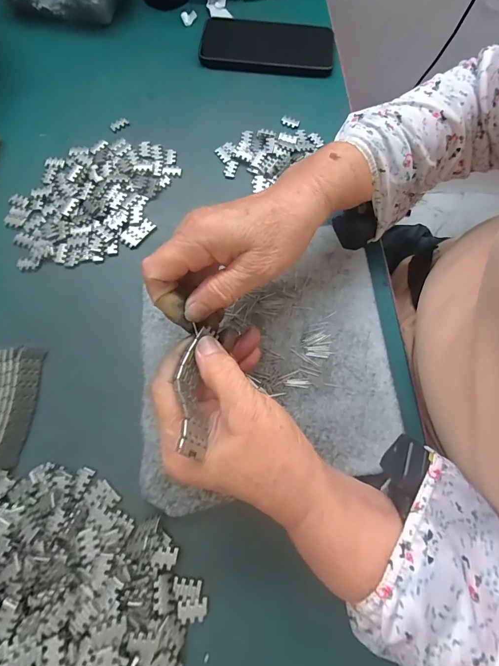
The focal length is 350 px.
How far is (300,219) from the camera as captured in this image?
0.718 feet

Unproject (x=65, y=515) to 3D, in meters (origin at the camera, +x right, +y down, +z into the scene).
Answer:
(-0.125, 0.119, 0.306)

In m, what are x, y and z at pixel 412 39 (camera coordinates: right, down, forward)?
(0.343, -0.617, 0.592)

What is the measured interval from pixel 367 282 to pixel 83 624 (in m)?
0.31

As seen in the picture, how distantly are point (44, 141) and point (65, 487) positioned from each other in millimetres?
343

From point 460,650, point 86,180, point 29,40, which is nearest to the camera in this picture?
point 460,650

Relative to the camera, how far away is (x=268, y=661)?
0.30m

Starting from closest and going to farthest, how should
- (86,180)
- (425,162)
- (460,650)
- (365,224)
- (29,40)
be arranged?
(460,650)
(425,162)
(365,224)
(86,180)
(29,40)

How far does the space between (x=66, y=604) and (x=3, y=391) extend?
0.15 metres

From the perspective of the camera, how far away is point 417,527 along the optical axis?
23.4 cm

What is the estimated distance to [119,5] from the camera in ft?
1.36

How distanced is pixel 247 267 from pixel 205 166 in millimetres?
204

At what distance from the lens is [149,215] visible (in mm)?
354

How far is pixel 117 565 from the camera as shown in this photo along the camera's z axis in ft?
0.98

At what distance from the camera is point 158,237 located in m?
0.35

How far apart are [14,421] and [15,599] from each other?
0.358 ft

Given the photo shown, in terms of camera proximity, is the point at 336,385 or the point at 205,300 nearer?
the point at 205,300

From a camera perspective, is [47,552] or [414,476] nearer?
[414,476]

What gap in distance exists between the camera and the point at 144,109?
0.38m

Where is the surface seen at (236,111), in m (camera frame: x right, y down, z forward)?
(-0.015, -0.264, 0.376)

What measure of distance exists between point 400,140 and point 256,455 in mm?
234

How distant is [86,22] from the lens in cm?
40.3
